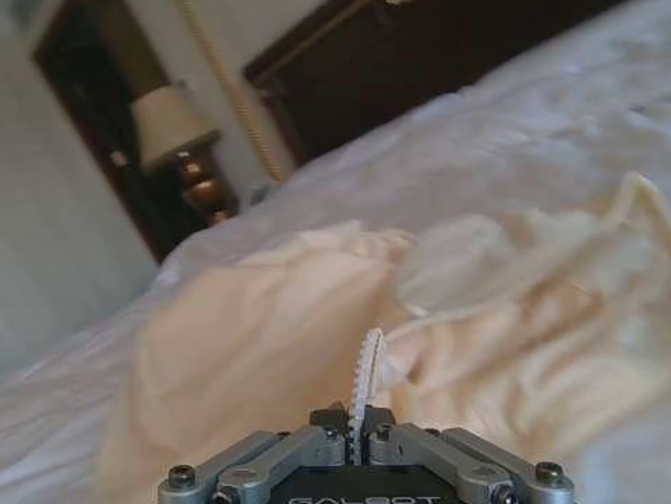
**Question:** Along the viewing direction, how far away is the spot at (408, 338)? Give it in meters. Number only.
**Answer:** 0.32

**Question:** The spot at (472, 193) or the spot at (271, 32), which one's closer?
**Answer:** spot at (472, 193)

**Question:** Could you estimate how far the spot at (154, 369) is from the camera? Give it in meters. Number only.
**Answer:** 0.38

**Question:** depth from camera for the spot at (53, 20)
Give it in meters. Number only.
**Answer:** 3.29

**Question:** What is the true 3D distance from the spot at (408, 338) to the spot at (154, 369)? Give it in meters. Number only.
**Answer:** 0.18

